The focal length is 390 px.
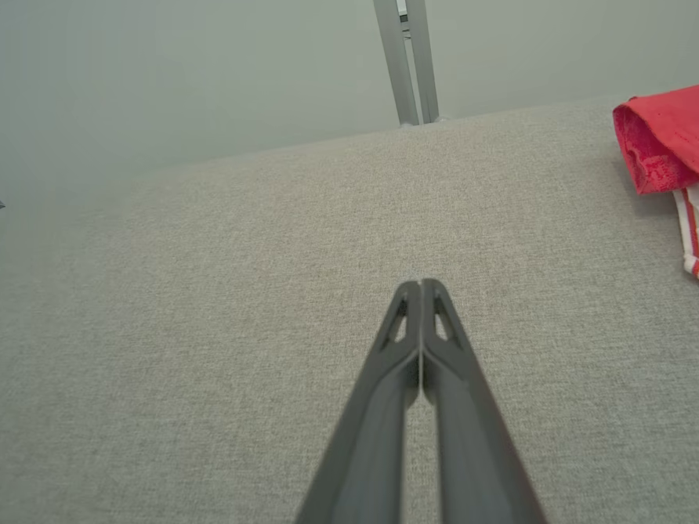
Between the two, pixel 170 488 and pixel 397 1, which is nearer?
pixel 170 488

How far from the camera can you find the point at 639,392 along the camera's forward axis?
6.06 inches

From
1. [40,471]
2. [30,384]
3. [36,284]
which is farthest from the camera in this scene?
[36,284]

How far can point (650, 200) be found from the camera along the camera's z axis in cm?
22.6

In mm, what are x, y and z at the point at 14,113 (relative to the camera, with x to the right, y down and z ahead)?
(-663, -294, 833)

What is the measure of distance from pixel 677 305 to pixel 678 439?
71 mm

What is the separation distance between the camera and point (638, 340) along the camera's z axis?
16.9cm

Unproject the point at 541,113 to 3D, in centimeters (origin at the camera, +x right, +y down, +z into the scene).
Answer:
(19.4, -15.1, 36.7)

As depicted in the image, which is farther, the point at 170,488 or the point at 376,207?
the point at 376,207

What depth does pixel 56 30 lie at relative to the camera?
0.71m

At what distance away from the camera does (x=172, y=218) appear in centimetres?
37.4

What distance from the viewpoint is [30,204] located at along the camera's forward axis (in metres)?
0.54

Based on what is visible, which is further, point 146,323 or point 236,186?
point 236,186

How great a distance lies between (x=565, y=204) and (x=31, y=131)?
3.367 ft

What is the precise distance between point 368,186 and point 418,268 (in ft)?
0.37

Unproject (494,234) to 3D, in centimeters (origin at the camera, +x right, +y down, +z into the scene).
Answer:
(9.4, -1.8, 24.2)

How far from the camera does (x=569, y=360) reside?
0.17m

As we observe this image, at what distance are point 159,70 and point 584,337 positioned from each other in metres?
0.81

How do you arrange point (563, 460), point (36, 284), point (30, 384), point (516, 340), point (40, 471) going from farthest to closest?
point (36, 284) → point (30, 384) → point (40, 471) → point (516, 340) → point (563, 460)

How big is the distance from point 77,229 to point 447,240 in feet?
1.23

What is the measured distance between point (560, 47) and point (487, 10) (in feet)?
0.45

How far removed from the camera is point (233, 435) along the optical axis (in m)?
0.20

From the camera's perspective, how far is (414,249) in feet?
0.82
